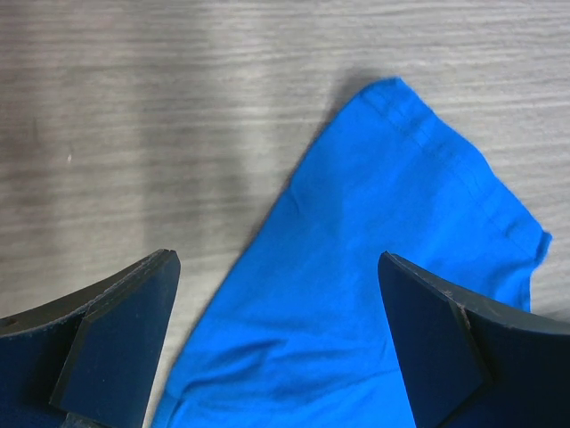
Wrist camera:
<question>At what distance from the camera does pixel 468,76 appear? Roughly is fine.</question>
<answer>About 20 cm.</answer>
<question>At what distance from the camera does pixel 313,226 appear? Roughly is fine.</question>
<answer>About 19 cm.</answer>
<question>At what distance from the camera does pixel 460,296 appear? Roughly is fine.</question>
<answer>About 9 cm.</answer>
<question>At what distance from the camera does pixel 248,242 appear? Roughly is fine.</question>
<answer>About 19 cm.</answer>
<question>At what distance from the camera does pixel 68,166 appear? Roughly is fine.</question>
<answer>About 16 cm.</answer>
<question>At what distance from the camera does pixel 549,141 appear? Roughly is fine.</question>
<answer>About 22 cm.</answer>
